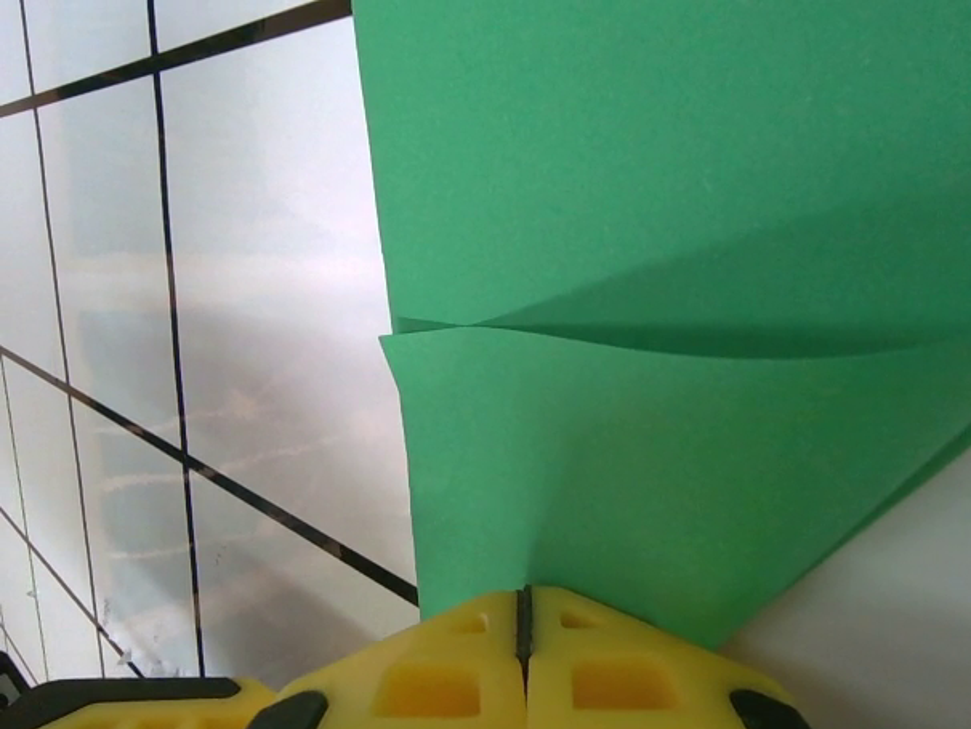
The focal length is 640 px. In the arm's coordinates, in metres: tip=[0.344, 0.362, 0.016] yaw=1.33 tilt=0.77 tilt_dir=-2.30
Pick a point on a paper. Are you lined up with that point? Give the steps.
Paper: at (689, 242)
Spot straight below the gripper: (536, 618)
Error right in the picture ≈ 0.025 m
Error up in the picture ≈ 0.053 m
Picture right, in the arm's axes = (cos(yaw), sin(yaw)) = (cos(1.33), sin(1.33)) = (0.238, 0.971)
Picture up, in the arm's axes = (-sin(yaw), cos(yaw)) = (-0.971, 0.238)
Move = error right · picture right + error up · picture up = 0.025 · (0.238, 0.971) + 0.053 · (-0.971, 0.238) = (-0.046, 0.037) m
Goal = tip + move = (0.344, 0.362) + (-0.046, 0.037) = (0.298, 0.399) m
Distance to move = √((-0.046)² + 0.037²) = 0.059 m
Lined up (within 0.02 m)? 0.059 ≥ 0.02, so no
